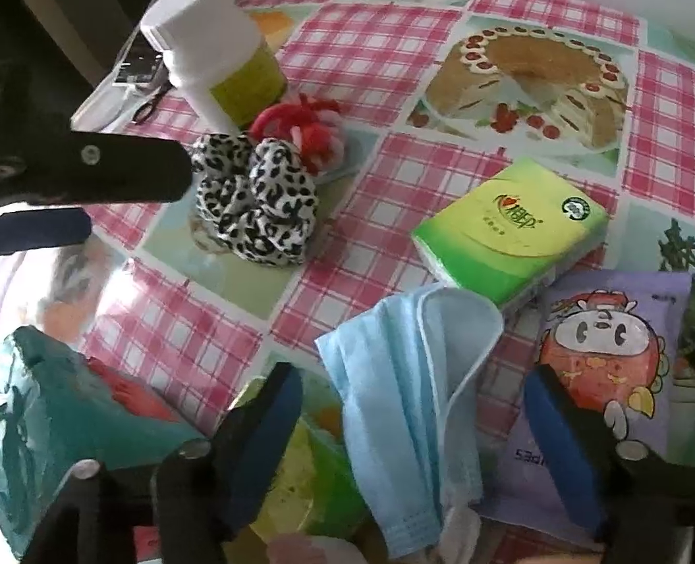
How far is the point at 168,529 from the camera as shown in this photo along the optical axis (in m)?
0.056

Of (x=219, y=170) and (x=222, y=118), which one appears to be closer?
(x=219, y=170)

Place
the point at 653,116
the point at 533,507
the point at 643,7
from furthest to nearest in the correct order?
the point at 643,7
the point at 653,116
the point at 533,507

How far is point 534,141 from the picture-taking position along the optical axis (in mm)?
176

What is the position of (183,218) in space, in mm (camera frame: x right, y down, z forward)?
(-100, -37, 230)

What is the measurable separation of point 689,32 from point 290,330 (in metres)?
0.366

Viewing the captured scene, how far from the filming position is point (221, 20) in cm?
16.4

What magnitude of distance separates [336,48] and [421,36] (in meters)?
0.062

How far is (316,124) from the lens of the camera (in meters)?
0.190

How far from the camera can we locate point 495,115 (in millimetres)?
189

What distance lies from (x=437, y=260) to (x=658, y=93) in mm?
176

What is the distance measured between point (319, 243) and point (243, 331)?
0.055 metres

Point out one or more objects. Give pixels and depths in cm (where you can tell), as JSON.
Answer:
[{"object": "scrunchie", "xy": [254, 199]}, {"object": "green tissue pack", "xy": [506, 229], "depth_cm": 13.8}, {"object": "teal toy", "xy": [65, 428]}, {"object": "purple cartoon pouch", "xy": [593, 382], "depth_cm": 11.0}, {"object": "light blue face mask", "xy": [422, 403], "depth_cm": 11.6}]

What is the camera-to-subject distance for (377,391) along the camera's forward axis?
0.415 ft

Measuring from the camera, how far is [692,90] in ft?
0.508

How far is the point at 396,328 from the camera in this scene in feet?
0.446

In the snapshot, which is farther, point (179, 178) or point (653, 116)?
point (653, 116)

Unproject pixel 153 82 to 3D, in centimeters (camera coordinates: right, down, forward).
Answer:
(-18.8, -17.9, 31.2)
